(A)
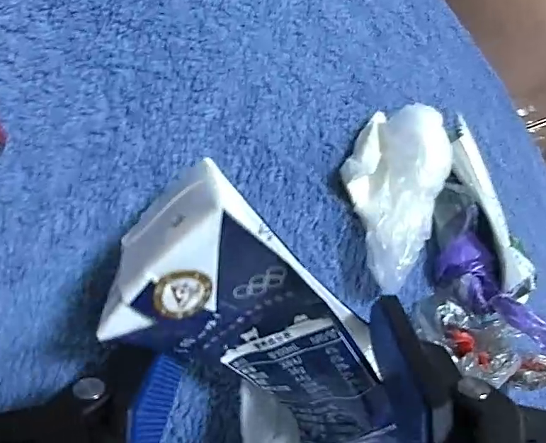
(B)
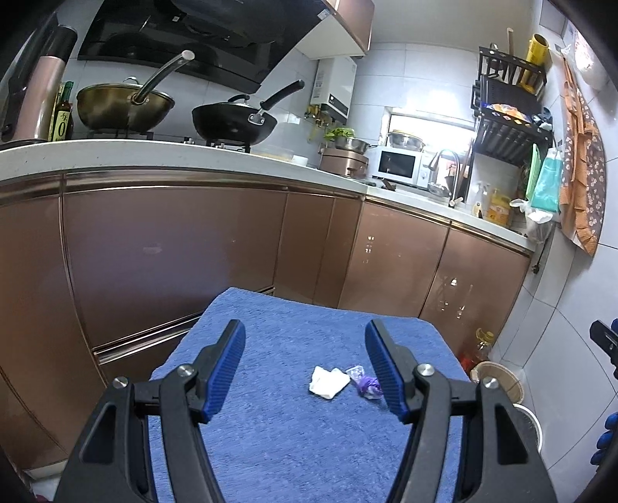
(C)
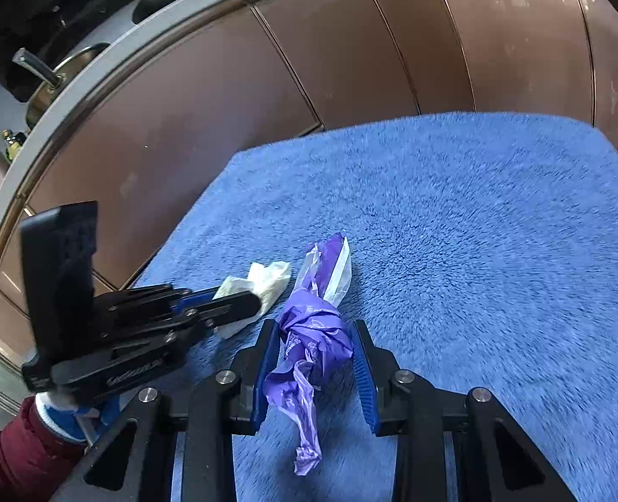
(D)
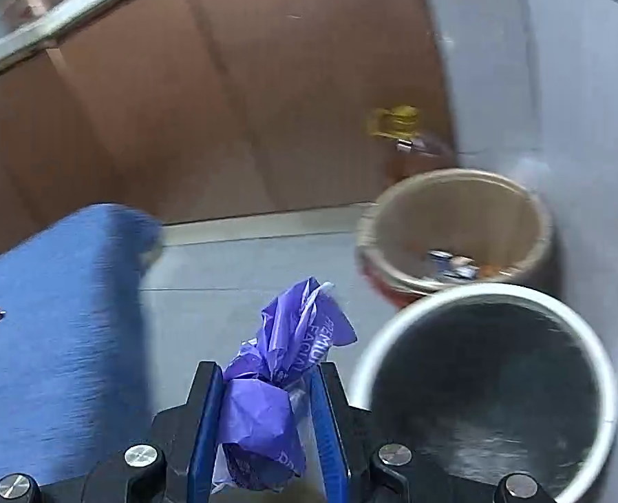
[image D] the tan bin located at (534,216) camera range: 556 millimetres.
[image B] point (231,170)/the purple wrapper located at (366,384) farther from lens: Point (231,170).
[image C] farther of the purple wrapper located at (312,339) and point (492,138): Point (492,138).
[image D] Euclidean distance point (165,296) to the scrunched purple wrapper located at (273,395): 1079 millimetres.
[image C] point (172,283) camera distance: 280 millimetres.
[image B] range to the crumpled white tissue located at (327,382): 344 millimetres.
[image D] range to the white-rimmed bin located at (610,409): 275 millimetres.
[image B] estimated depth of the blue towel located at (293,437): 251 millimetres.
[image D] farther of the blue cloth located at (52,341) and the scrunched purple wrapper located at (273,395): The blue cloth.
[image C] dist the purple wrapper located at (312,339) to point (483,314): 91 millimetres.
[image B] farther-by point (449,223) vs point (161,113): 440 millimetres.
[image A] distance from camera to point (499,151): 347 millimetres.
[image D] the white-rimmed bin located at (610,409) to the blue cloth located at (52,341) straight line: 485 millimetres.
